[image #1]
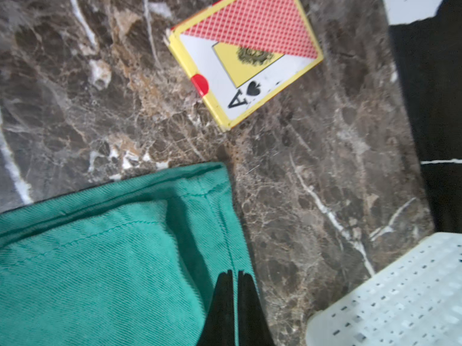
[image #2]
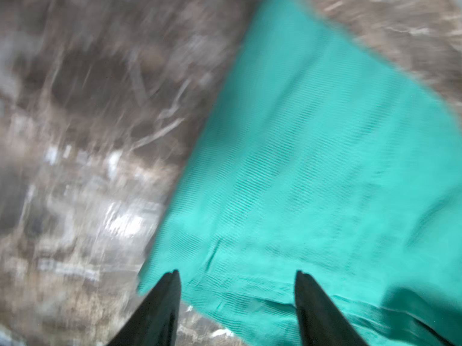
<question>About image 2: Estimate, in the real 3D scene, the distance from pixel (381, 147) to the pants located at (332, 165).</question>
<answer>~5.9 centimetres</answer>
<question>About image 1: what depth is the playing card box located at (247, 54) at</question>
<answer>~13.6 centimetres</answer>
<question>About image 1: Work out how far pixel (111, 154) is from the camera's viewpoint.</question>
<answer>~14.1 centimetres</answer>
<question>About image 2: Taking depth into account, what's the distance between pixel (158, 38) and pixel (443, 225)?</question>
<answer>~36.2 centimetres</answer>
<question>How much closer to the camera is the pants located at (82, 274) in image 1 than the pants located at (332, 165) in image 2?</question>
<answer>5.1 centimetres</answer>
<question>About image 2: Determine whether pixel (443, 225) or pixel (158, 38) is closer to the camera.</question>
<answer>pixel (158, 38)</answer>
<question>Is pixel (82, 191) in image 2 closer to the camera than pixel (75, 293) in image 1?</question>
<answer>nope</answer>
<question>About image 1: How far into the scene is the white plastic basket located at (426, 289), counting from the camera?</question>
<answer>~15.9 centimetres</answer>
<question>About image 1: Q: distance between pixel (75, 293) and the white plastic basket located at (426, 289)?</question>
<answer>~26.1 centimetres</answer>
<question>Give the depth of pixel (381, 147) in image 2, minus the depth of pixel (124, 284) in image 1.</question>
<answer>5.4 centimetres</answer>
